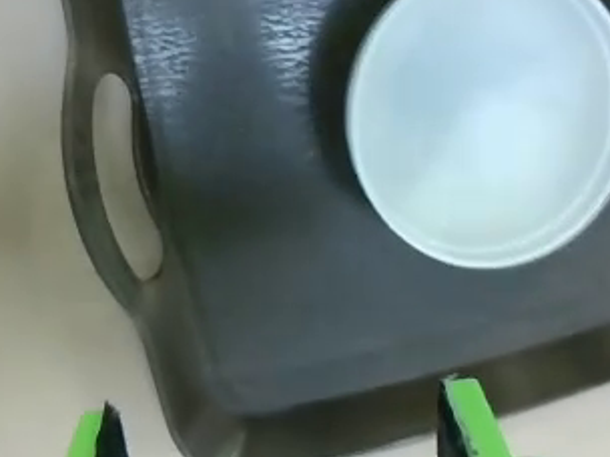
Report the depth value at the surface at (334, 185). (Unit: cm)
The depth of the surface at (334, 185) is 30.8cm.
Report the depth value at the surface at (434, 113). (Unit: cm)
The depth of the surface at (434, 113) is 29.5cm.
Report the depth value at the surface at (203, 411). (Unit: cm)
The depth of the surface at (203, 411) is 32.2cm.
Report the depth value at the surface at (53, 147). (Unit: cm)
The depth of the surface at (53, 147) is 28.6cm.
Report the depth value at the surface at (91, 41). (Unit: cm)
The depth of the surface at (91, 41) is 25.6cm.
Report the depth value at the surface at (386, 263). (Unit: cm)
The depth of the surface at (386, 263) is 32.3cm.
